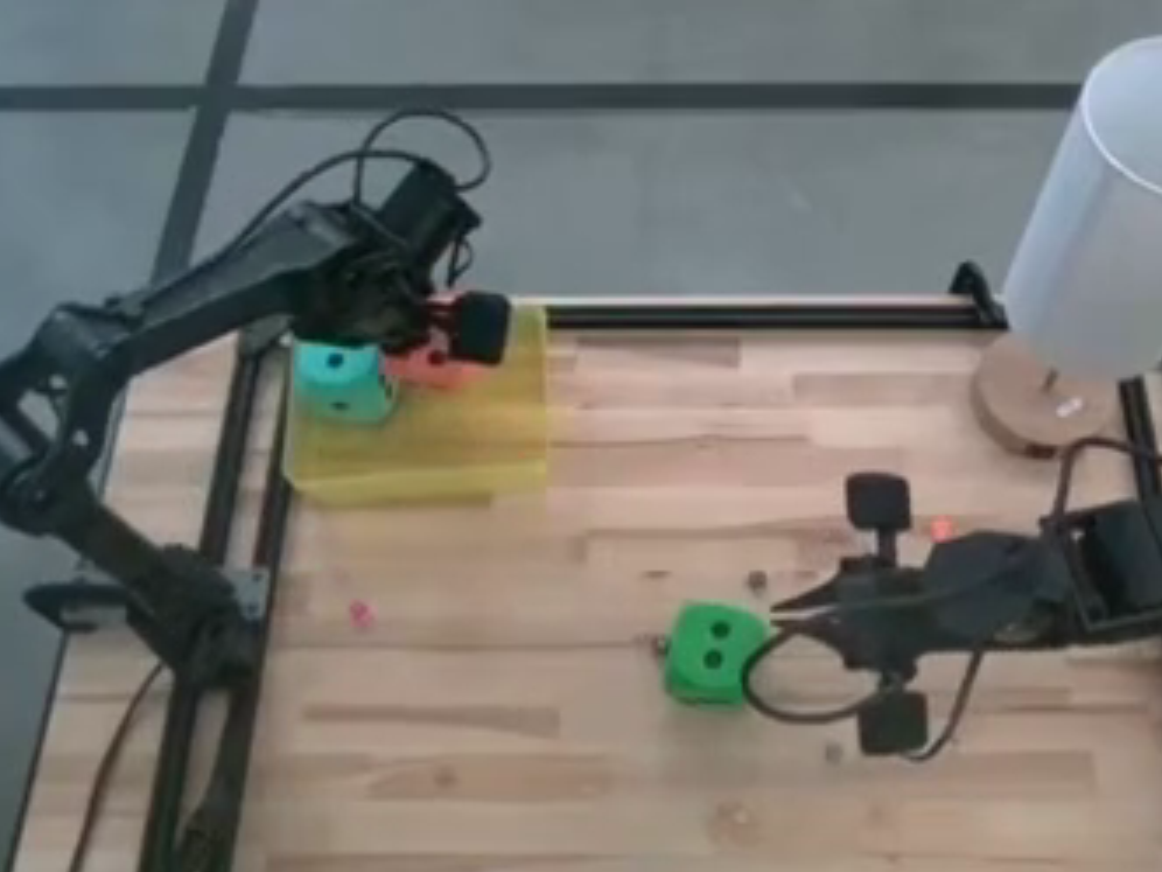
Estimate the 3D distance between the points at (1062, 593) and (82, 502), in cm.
62.1
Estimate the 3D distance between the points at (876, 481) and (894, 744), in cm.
17.1
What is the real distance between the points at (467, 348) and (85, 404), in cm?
33.9
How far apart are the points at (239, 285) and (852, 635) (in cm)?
46.9
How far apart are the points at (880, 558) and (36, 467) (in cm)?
54.1
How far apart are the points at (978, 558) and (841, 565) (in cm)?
13.3
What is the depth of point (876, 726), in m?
0.72
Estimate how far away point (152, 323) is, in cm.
71.2
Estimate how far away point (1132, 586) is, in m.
0.66
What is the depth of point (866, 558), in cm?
74.9
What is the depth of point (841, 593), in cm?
69.6
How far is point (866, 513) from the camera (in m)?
0.74
